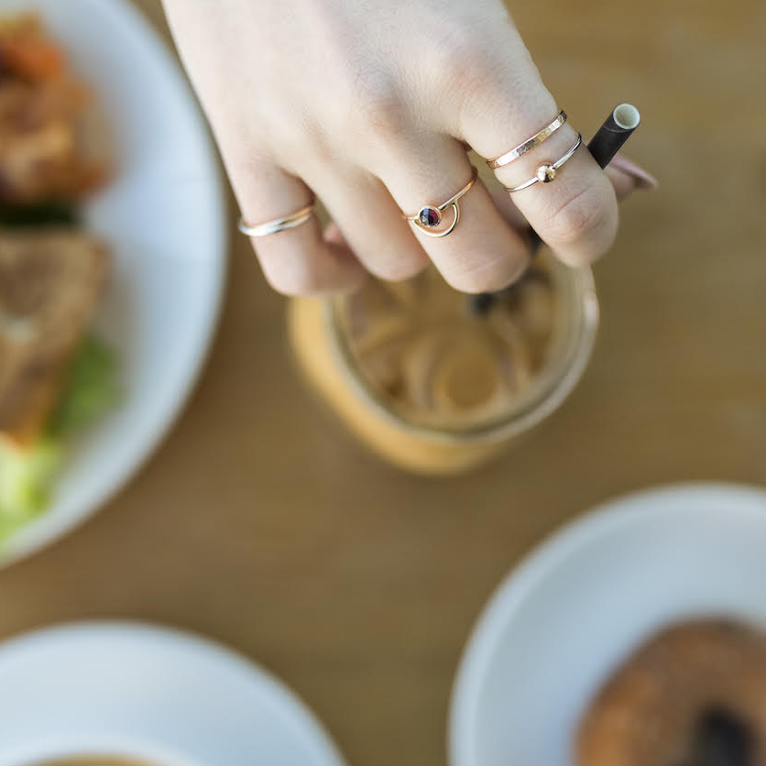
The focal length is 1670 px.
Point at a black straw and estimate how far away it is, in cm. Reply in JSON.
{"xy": [601, 156], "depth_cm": 34.3}
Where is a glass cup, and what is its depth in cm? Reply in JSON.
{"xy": [448, 362], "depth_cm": 41.3}
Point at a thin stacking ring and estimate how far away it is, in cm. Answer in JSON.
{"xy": [547, 169], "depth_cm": 33.9}
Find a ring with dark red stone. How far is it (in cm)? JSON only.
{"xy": [436, 213], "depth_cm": 35.3}
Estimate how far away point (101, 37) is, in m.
0.502
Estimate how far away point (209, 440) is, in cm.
48.2
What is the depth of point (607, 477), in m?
0.487
